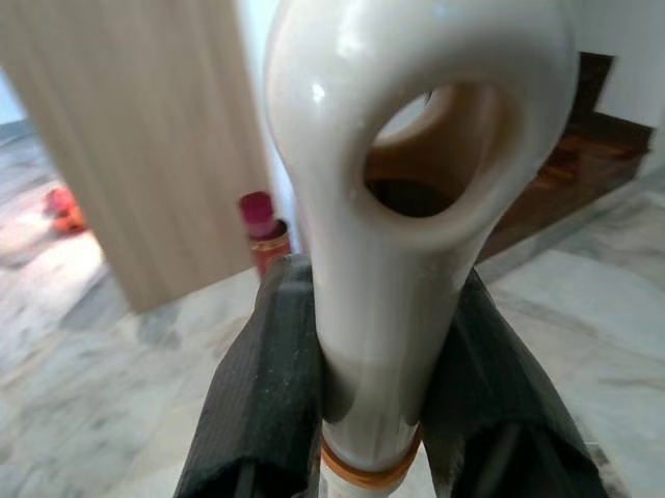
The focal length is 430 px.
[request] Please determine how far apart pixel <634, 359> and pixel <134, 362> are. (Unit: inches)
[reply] Around 43.7 inches.
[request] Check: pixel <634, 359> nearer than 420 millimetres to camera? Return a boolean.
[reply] false
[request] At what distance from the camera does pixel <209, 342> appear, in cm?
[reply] It's roughly 102.9 centimetres from the lens.
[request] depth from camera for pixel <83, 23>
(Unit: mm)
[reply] That's 787 millimetres.
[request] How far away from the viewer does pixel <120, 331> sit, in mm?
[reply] Somewhere near 1086 millimetres.
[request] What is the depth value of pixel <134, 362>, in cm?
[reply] About 100.1 centimetres.
